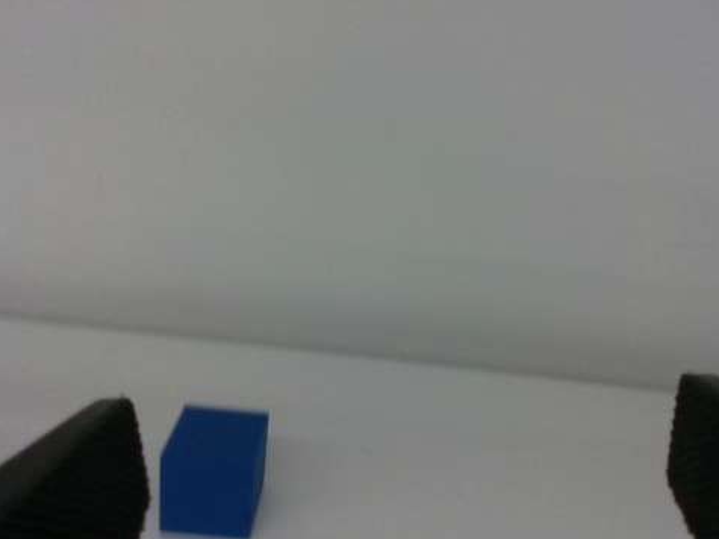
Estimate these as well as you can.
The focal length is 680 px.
* **depth of the spot at pixel x=24, y=352:** 55.0 centimetres
* **range to the spot at pixel x=24, y=94:** 58.9 centimetres
* **distance from camera to the spot at pixel x=124, y=236:** 63.3 centimetres
* **the spot at pixel x=409, y=85 distance from the spot at pixel x=24, y=94:** 32.5 centimetres
* **the spot at pixel x=295, y=361 camera depth:** 59.3 centimetres
* **distance camera to the spot at pixel x=47, y=317:** 66.0 centimetres
